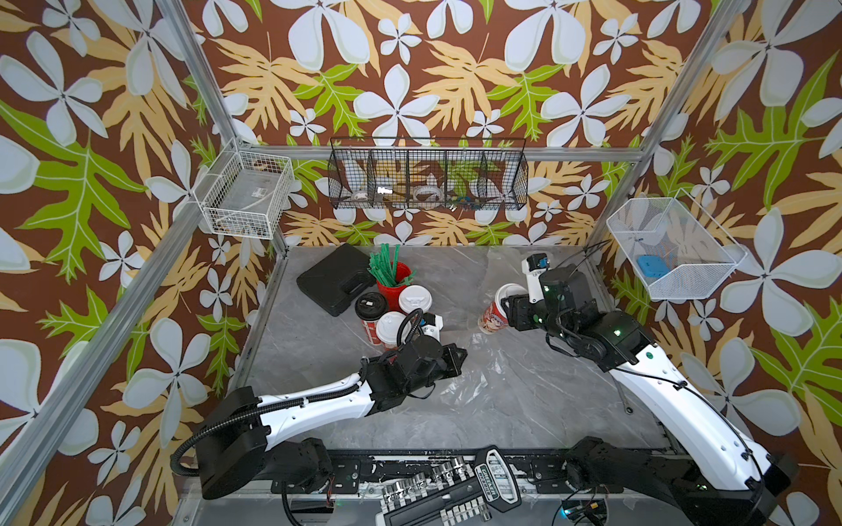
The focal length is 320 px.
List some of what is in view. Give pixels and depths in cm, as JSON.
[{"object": "socket wrench set tray", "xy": [454, 493], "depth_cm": 72.8}, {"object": "blue object in basket", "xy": [651, 264], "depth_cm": 82.2}, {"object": "black lid red cup", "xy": [370, 305], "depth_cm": 84.9}, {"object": "black wire basket", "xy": [386, 173], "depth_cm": 101.1}, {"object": "green wrapped straws bundle", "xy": [383, 264], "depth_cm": 96.2}, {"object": "black plastic case", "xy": [337, 278], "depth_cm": 107.3}]
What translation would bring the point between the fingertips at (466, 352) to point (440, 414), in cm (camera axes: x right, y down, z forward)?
-6.5, 14.2, -1.3
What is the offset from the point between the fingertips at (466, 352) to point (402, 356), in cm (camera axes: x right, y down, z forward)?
-14.4, -3.2, -18.0
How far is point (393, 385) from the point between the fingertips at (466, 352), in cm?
23.9
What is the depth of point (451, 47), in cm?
75.3
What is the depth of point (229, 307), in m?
0.930
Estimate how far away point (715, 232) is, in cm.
71.6
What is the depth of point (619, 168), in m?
1.010
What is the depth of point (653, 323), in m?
0.922
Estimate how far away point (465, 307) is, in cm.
106.3
